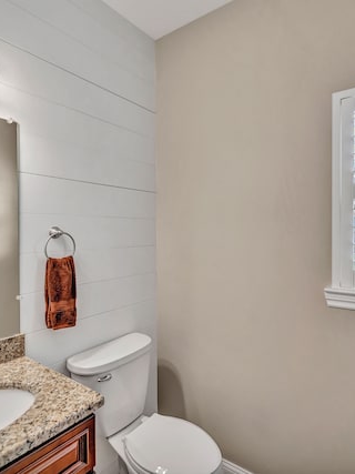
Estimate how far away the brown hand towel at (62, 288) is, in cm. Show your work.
Opposite edges: (59, 257), (61, 329)
True span ≈ 31.5 cm
Span in the image = √((61 - 59)² + (329 - 257)²) = 72 px
Focal length ≈ 300 px
Depth = focal length × true span / span in the image = 300 × 31.5 / 72 = 131.2 cm
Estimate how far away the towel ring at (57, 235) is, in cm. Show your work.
Opposite edges: (44, 246), (76, 246)
True span ≈ 14.5 cm
Span in the image = 76 - 44 = 32 px
Depth = focal length × true span / span in the image = 300 × 14.5 / 32 = 135.9 cm
